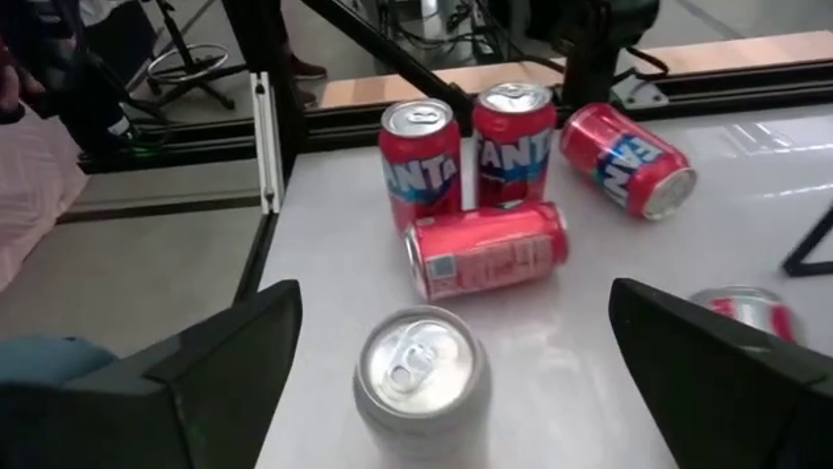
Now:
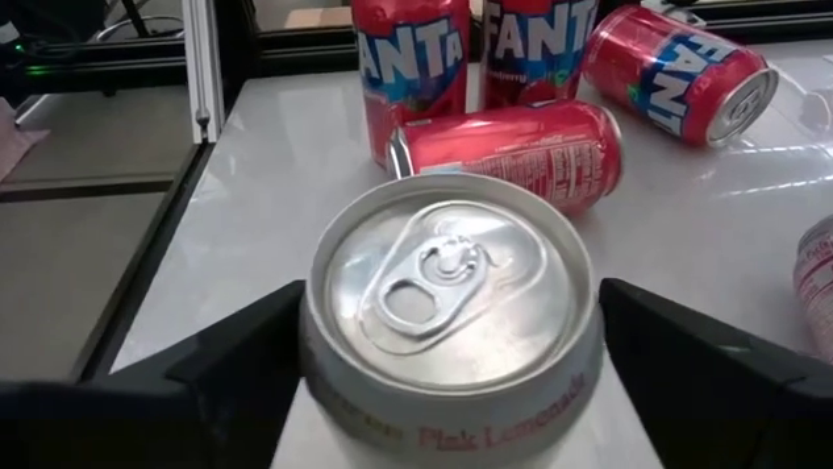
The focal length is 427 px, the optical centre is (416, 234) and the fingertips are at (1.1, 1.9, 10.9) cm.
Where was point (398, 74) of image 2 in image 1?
[411, 186]
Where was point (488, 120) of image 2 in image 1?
[473, 221]
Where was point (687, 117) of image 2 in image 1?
[629, 200]
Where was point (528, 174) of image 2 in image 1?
[499, 260]
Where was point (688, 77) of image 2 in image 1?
[629, 171]
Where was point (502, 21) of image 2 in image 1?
[484, 143]
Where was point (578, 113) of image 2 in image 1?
[536, 214]
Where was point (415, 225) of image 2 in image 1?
[406, 335]
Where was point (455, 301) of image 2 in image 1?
[420, 376]
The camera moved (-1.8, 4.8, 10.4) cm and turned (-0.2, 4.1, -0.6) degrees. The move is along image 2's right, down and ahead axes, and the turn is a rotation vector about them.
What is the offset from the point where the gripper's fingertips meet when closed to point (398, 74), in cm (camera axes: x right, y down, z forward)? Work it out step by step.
In image 1: (411, 186)
Lens distortion: small
Corrected for the turn = (411, 186) rotated by (0.2, -4.1, 0.6) degrees = (381, 184)
Disparity in y = 184 − 74 = 110 px
Pixels from centre = 184 − 234 = -50 px
Depth = (focal length × move down − pixels from centre × move ahead) ÷ disparity = (427 × 4.8 − (-50) × 10.4) ÷ 110 = (2049.6 − (-520)) ÷ 110 = 2569.6 ÷ 110 = 23.4 cm
Right of the camera = (x − centre x) × depth ÷ focal length = (398 − 416) × 23.4 ÷ 427 = -1.0 cm
Down from the camera = (y − centre y) × depth ÷ focal length = (74 − 234) × 23.4 ÷ 427 = -8.8 cm
From the fingertips = (right, down, depth) − fingertips = (-1.0, -8.8, 23.4) − (1.1, 1.9, 10.9) = (-2.1, -10.7, 12.5) cm
Between the fingers? no
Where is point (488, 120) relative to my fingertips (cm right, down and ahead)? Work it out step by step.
In image 1: (473, 221)
Lens distortion: small
Corrected for the turn = (473, 221) rotated by (0.2, -4.1, 0.6) degrees = (442, 220)
Disparity in y = 220 − 120 = 100 px
Pixels from centre = 220 − 234 = -14 px
Depth = (focal length × move down − pixels from centre × move ahead) ÷ disparity = (427 × 4.8 − (-14) × 10.4) ÷ 100 = (2049.6 − (-145.6)) ÷ 100 = 2195.2 ÷ 100 = 22.0 cm
Right of the camera = (x − centre x) × depth ÷ focal length = (488 − 416) × 22.0 ÷ 427 = 3.7 cm
Down from the camera = (y − centre y) × depth ÷ focal length = (120 − 234) × 22.0 ÷ 427 = -5.9 cm
From the fingertips = (right, down, depth) − fingertips = (3.7, -5.9, 22.0) − (1.1, 1.9, 10.9) = (2.6, -7.8, 11.1) cm
Between the fingers? no
